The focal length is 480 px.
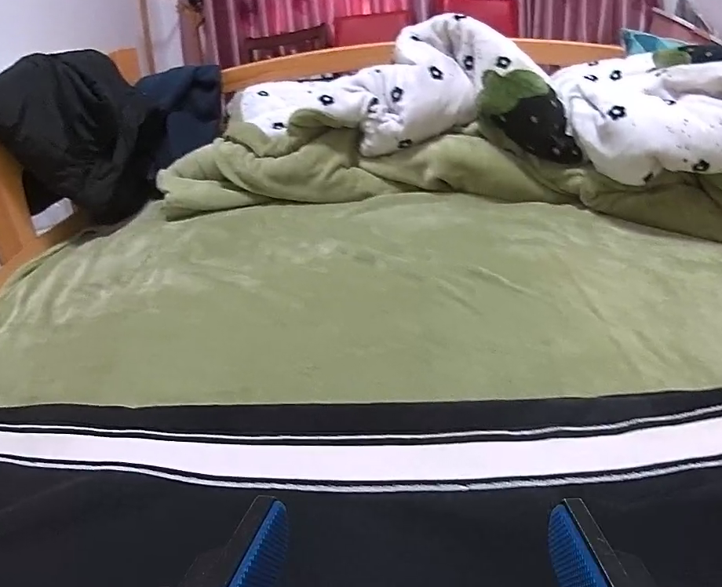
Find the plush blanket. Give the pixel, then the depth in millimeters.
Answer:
(408, 295), 503 millimeters

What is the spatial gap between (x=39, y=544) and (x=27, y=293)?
2.051 feet

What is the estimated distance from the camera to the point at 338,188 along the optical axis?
2.616 ft

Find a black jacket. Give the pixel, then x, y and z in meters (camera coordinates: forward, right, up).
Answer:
[71,122], at (0.801, -0.578, 0.364)

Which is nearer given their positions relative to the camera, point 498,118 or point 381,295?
point 381,295

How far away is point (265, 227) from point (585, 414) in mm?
576

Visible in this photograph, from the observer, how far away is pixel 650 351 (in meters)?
0.375

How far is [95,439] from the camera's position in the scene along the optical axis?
1.145ft

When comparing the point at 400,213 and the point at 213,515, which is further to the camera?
the point at 400,213

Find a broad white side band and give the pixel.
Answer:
[330, 448]

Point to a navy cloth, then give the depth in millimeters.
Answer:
[184,87], 1019 millimeters

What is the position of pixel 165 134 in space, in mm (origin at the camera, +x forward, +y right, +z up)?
(1018, -451, 380)

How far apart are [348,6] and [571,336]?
224.5 centimetres

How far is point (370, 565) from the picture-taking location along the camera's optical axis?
23.0 cm

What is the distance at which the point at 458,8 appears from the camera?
1909 mm

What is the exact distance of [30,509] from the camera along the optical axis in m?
0.290

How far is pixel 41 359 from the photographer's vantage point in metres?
0.519

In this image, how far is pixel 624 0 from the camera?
1.843 m

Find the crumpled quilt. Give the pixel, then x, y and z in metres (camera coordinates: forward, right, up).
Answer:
(706, 122), at (0.497, 0.441, 0.254)

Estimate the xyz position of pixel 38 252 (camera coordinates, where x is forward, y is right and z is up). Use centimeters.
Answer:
(84.2, -66.9, 11.7)

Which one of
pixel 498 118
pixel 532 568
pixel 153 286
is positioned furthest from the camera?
pixel 498 118

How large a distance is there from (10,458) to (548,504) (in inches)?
17.85
